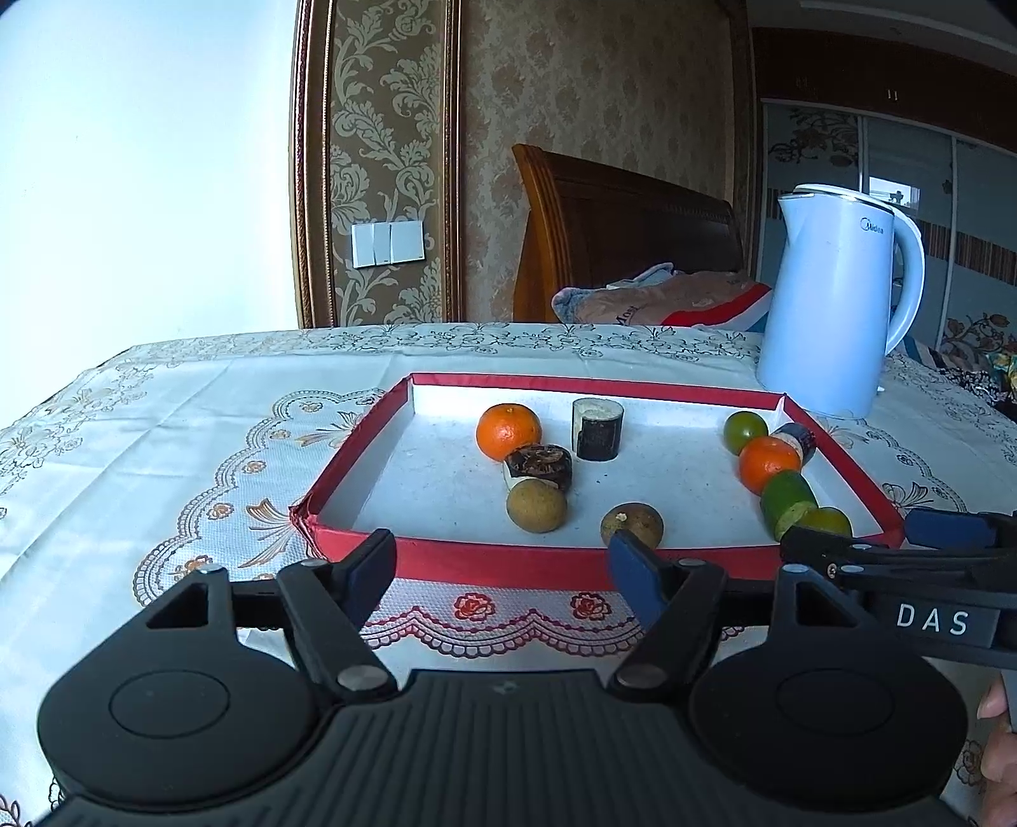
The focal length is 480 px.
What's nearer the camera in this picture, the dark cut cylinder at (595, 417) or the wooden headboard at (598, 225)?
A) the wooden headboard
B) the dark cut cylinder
B
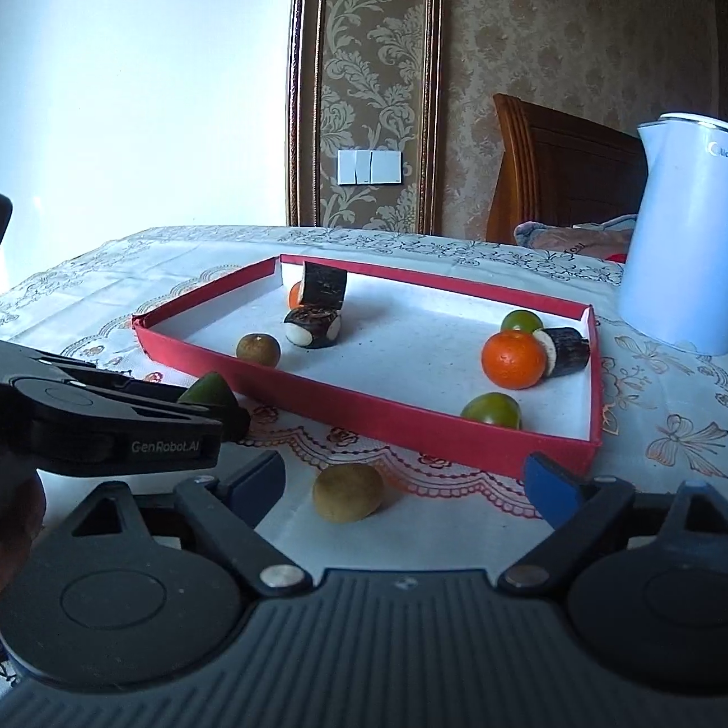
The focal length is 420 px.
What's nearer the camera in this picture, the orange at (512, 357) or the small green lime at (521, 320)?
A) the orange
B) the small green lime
A
